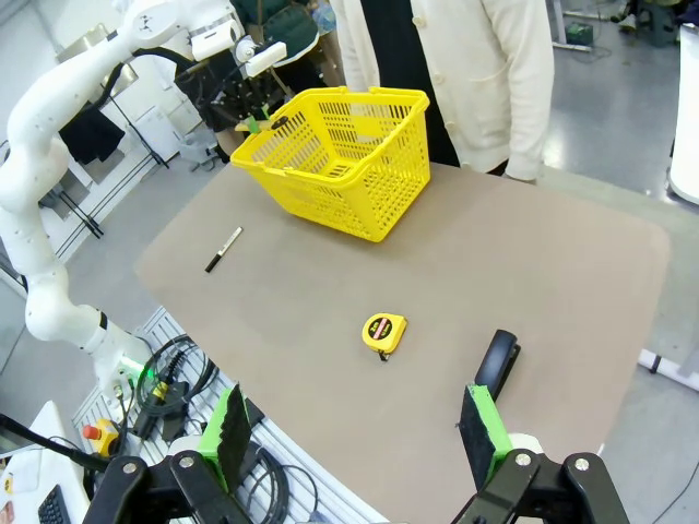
Input: How far back from the lens is the stapler located at (497, 364)?
Output: 450 millimeters
Input: In three-dimensional space, how far apart are the point at (147, 75) and the stapler located at (497, 364)?
Output: 4317 millimeters
Input: i need the depth for the point at (538, 49)
Output: 505 millimeters
Input: The point at (545, 316) and the point at (147, 75): which of them is farther from the lens?
Output: The point at (147, 75)
Input: Determine whether the point at (506, 181) is positioned farther from the camera than the point at (584, 28).
Output: No
